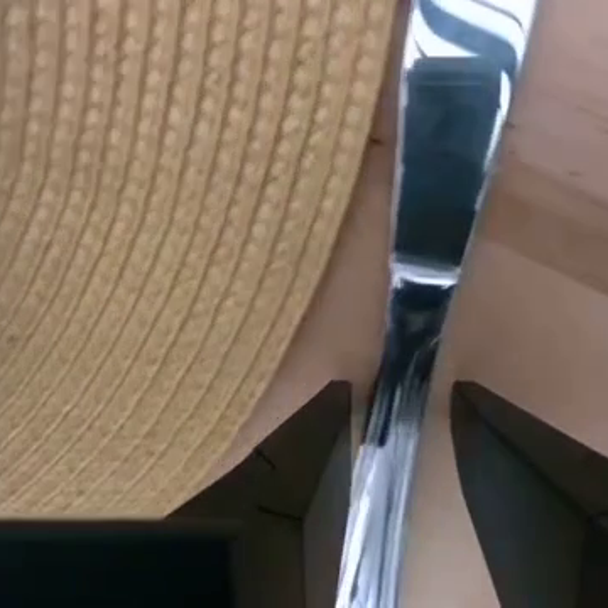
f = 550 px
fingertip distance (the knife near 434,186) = 4 centimeters
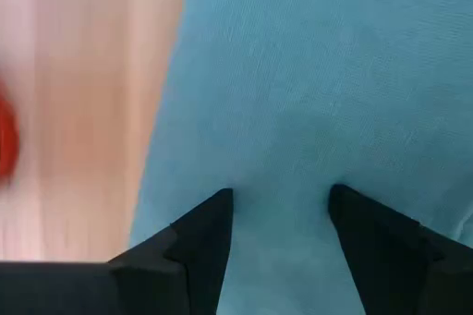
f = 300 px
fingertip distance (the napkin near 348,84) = 5 centimeters
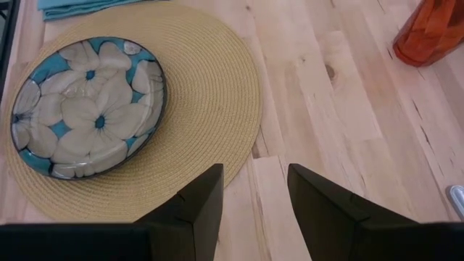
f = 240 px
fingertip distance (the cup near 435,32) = 33 centimeters
